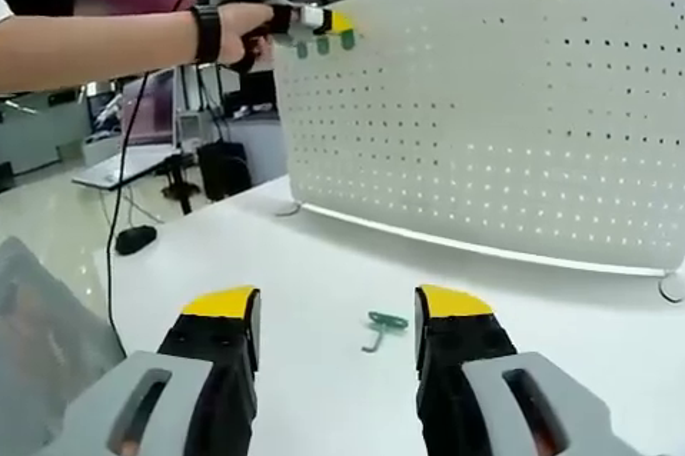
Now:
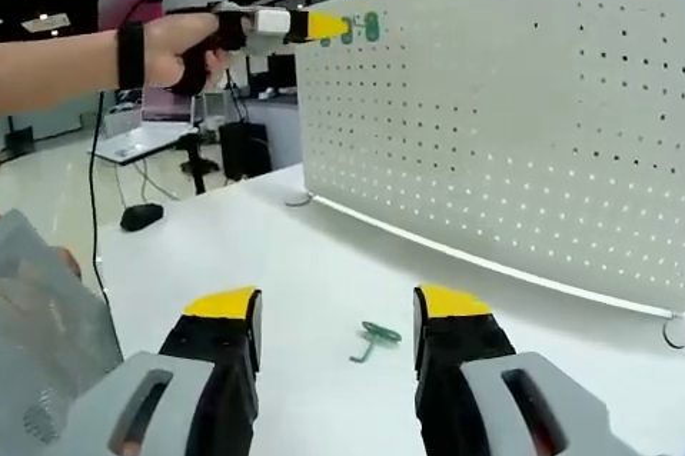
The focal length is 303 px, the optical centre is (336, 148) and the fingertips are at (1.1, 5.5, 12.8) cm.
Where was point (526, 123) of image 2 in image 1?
[502, 112]
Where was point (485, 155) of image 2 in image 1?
[465, 145]
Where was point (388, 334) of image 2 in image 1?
[395, 322]
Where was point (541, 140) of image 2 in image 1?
[516, 126]
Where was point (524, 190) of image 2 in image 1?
[505, 174]
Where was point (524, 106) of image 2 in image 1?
[497, 96]
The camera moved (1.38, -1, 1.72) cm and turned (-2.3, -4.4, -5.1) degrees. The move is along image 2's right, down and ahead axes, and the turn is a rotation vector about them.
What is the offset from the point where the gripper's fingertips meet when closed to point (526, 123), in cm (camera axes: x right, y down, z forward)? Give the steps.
Same point in image 1: (502, 112)
Lens distortion: too large to triangulate
Estimated depth ≈ 28.5 cm
Right of the camera ≈ 21.0 cm
Down from the camera ≈ -2.8 cm
From the fingertips = (right, down, depth) - fingertips = (21.0, -2.8, 28.5) - (1.1, 5.5, 12.8) = (19.9, -8.3, 15.7) cm
Between the fingers? no
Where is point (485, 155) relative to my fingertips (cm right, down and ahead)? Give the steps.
Same point in image 1: (465, 145)
Lens distortion: too large to triangulate
Estimated depth ≈ 33.1 cm
Right of the camera ≈ 17.8 cm
Down from the camera ≈ 0.7 cm
From the fingertips = (right, down, depth) - fingertips = (17.8, 0.7, 33.1) - (1.1, 5.5, 12.8) = (16.7, -4.8, 20.3) cm
Between the fingers? no
